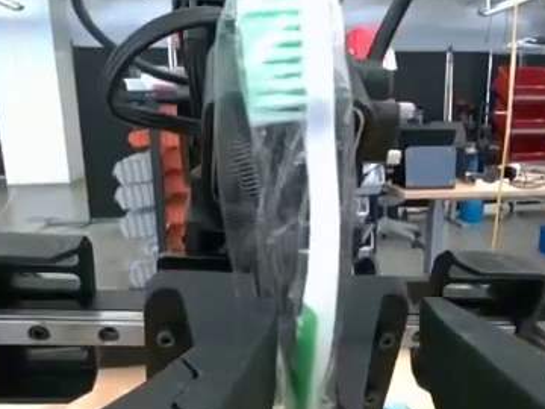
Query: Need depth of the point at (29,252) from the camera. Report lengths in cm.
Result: 14.0 centimetres
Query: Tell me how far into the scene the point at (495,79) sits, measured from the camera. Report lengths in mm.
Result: 4219 millimetres
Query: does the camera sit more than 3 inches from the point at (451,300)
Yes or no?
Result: yes
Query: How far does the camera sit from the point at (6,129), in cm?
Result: 470.3 centimetres
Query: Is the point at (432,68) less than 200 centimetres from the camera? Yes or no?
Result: no
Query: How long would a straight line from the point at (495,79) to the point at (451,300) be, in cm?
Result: 461.6 centimetres
